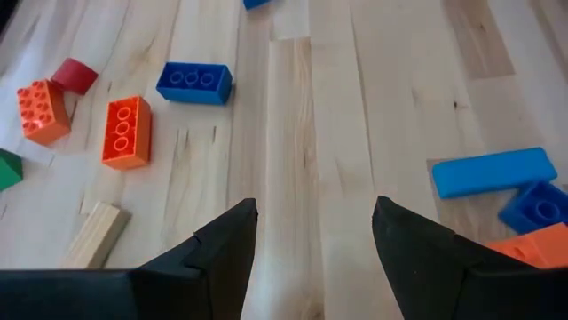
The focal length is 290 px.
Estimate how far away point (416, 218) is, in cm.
8.6
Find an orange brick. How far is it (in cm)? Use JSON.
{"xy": [537, 248], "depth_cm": 14.0}
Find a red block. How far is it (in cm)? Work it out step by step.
Pixel: (74, 78)
Endpoints: (64, 90), (84, 64)
Span in pixels = sqrt((84 - 64)^2 + (90 - 64)^2) = 33 px
Physical span: about 3.4 cm
Depth = focal length * physical span / span in pixels = 290 * 3.4 / 33 = 29.9 cm
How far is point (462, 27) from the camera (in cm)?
27.6
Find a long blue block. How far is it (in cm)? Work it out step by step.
Pixel: (500, 172)
Endpoints: (491, 154), (497, 189)
Span in pixels = sqrt((497 - 491)^2 + (189 - 154)^2) = 36 px
Physical span: about 2.6 cm
Depth = focal length * physical span / span in pixels = 290 * 2.6 / 36 = 20.9 cm
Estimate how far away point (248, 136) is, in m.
0.261
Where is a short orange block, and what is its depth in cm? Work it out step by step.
Pixel: (129, 115)
Endpoints: (125, 169), (130, 96)
Span in pixels = sqrt((130 - 125)^2 + (169 - 96)^2) = 73 px
Physical span: about 6.9 cm
Depth = focal length * physical span / span in pixels = 290 * 6.9 / 73 = 27.4 cm
